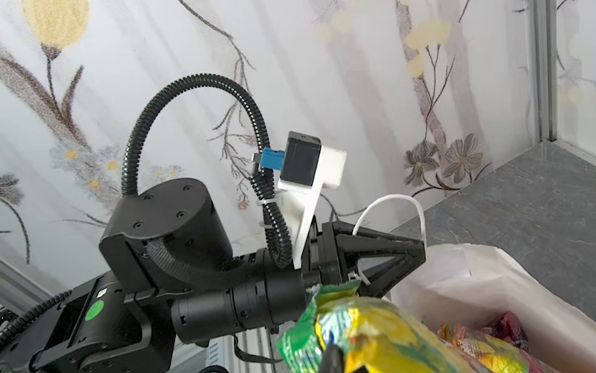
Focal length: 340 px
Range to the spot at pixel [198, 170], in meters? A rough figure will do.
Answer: 0.63
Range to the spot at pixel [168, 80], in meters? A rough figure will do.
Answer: 0.55
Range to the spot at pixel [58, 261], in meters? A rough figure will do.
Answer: 0.66
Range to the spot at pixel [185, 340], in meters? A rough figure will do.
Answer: 0.30
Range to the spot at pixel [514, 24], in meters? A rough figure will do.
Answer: 0.60
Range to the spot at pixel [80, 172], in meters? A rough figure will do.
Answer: 0.59
